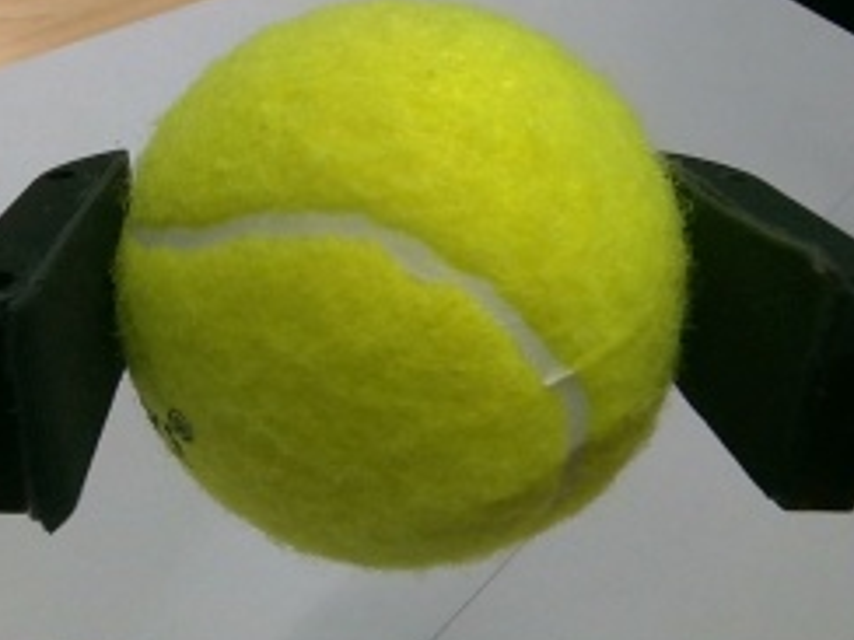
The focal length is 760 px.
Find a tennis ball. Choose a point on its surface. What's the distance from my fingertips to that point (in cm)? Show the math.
Where the fingertips would meet: pixel (372, 236), depth ~ 10.8 cm
Tennis ball: pixel (404, 243), depth ~ 7.4 cm
Forward = object depth - fingertip depth = 7.4 - 10.8 = -3.4 cm
Right of the fingertips ~ 0.2 cm
Down from the fingertips ~ 0.2 cm
Straight-line distance = sqrt(forward**2 + right**2 + down**2) = sqrt((-3.4)**2 + 0.2**2 + 0.2**2) = 3.4 cm
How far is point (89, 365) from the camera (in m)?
0.091
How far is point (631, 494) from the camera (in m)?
0.264
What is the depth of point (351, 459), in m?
0.079
